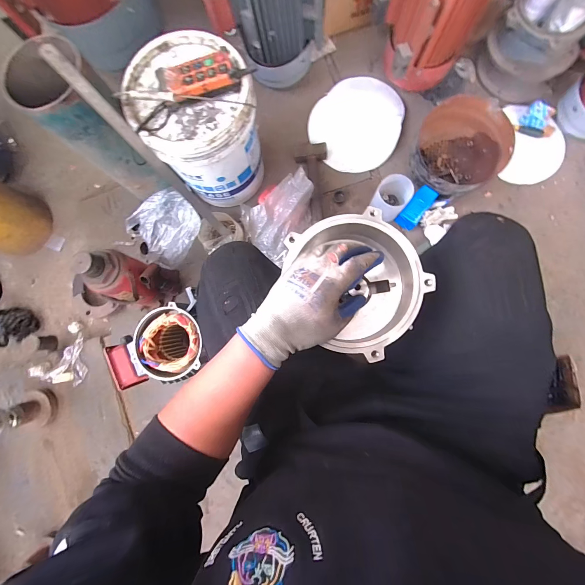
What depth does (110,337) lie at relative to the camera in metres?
0.883

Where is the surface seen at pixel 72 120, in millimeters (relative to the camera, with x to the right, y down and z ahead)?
(-422, -329, 528)

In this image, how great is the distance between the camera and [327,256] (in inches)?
13.09

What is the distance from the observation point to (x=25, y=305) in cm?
91.7

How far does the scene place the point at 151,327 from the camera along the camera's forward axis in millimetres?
641

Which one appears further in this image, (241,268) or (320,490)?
(241,268)

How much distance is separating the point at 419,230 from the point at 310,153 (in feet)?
1.354

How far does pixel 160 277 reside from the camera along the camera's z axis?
2.619ft

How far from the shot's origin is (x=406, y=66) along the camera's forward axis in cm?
75.0

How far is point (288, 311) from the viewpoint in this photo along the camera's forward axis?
0.310m

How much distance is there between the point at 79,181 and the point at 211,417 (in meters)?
1.088

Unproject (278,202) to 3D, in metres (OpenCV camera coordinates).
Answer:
(-0.041, -0.261, 0.802)

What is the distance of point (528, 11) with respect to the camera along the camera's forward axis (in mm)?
701

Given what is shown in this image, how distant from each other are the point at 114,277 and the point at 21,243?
51.3cm

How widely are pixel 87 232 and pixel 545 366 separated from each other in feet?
4.118

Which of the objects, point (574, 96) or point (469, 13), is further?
point (574, 96)

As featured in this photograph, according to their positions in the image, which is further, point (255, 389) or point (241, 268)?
point (241, 268)

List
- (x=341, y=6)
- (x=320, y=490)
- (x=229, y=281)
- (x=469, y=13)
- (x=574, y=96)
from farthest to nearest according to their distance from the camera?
(x=341, y=6)
(x=574, y=96)
(x=469, y=13)
(x=229, y=281)
(x=320, y=490)

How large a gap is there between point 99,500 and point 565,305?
44.97 inches

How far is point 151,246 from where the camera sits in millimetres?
810

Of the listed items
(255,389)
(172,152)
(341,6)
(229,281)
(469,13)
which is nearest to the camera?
(255,389)

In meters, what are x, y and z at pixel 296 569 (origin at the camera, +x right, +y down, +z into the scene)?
(0.003, 0.177, 0.176)

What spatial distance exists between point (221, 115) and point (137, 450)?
2.069ft
